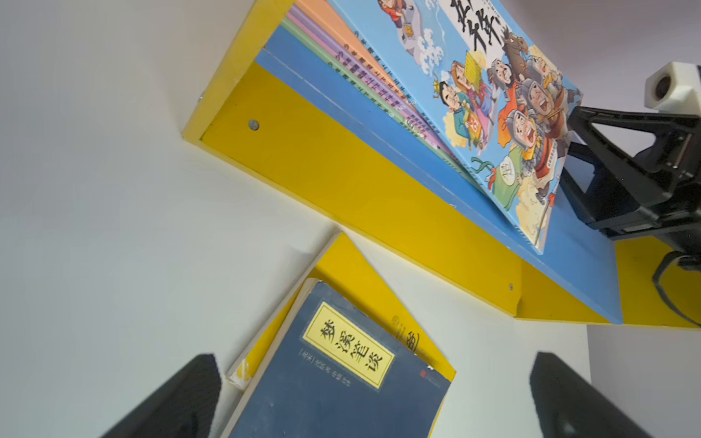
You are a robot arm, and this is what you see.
Pick the farther one: the spot at pixel column 539, row 232 or the spot at pixel column 302, row 204. Answer in JSON. Answer: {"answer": "spot at pixel column 302, row 204"}
quick q: the spot at pixel column 101, row 324 farther from cam than the spot at pixel column 176, row 33? Answer in JSON. Answer: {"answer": false}
The spot at pixel column 124, row 153 is how far from the camera, in cm? Answer in JSON. Answer: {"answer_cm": 24}
i need the depth for the spot at pixel column 74, row 21
Use cm. Answer in JSON. Answer: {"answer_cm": 23}
What's the depth of the spot at pixel column 71, row 346 in this frame, in cm? Answer in JSON. Answer: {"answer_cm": 22}
Report the point-to-point distance between the spot at pixel column 124, row 153 and the spot at pixel column 101, row 324. Use cm. Answer in JSON. Answer: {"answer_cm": 11}
